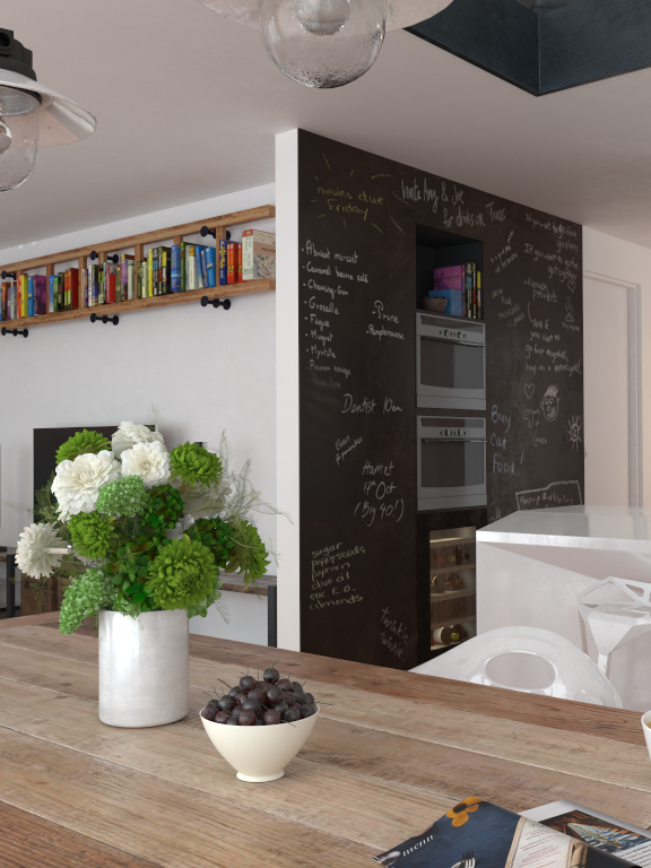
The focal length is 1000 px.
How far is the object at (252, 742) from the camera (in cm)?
123.6
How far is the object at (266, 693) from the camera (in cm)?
123.6
